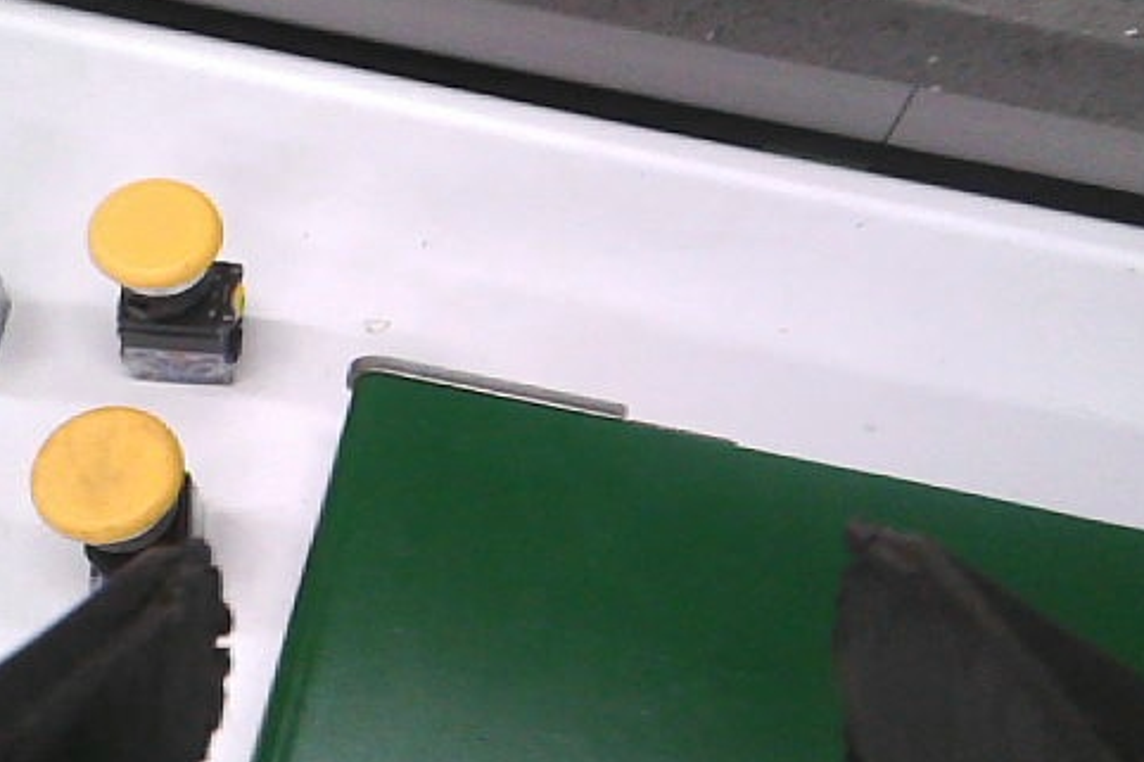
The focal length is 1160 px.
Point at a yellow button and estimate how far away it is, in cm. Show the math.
Pixel: (107, 473)
Edges: (32, 474), (183, 474)
Apparent size = 183 - 32 = 151 px
Actual size ≈ 3.8 cm
Distance = focal length * actual size / apparent size = 1160 * 3.8 / 151 = 29.2 cm
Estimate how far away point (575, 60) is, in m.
0.464
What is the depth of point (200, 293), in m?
0.364
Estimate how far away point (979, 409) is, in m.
0.428
